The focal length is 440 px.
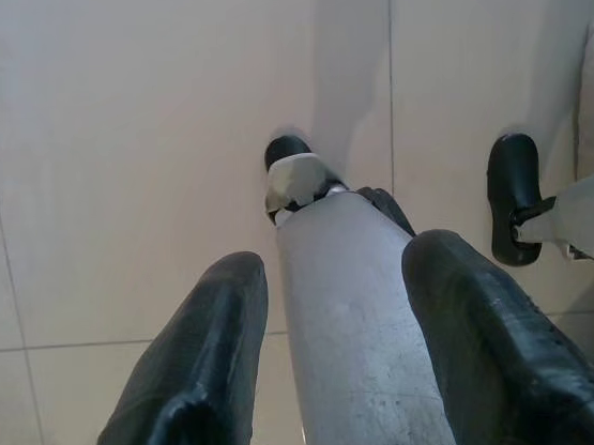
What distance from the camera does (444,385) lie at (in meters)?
0.082

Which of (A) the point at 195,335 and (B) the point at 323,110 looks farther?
(B) the point at 323,110

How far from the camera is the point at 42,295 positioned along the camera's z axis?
2.214 feet

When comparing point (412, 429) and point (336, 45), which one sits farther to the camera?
point (336, 45)

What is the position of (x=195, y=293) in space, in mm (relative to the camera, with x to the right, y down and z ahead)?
(-18, 13, 78)

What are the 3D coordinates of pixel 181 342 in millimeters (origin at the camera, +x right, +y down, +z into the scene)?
(-17, 18, 65)

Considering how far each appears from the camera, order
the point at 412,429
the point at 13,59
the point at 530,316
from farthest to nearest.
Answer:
the point at 13,59
the point at 412,429
the point at 530,316

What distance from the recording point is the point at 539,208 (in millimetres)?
585

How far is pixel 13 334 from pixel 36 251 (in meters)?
0.143

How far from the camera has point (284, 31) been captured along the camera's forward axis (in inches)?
24.00

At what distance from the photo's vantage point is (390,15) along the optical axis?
0.613 m

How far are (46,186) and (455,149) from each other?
611 millimetres

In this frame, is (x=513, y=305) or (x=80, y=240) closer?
(x=513, y=305)

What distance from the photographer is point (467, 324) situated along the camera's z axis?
0.226 feet

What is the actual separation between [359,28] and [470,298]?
617 mm

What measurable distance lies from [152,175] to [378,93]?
352mm

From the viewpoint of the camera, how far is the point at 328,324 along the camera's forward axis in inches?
5.70

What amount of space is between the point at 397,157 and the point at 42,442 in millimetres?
734

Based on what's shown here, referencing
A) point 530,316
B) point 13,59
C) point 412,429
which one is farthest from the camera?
point 13,59

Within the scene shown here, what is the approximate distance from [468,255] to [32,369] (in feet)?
2.607

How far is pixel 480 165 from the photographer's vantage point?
66.1 cm

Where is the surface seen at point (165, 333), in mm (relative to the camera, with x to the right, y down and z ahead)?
(-21, 17, 69)

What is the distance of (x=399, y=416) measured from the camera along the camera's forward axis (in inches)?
4.28
